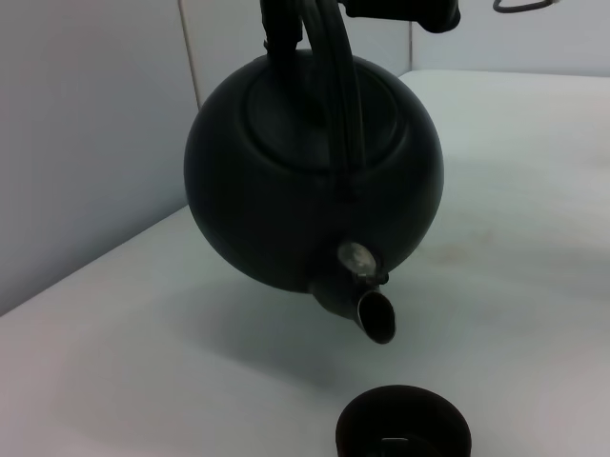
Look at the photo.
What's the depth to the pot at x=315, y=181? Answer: 226 millimeters.
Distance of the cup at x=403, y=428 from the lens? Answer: 253 millimeters.
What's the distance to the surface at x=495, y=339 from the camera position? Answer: 306 millimeters.
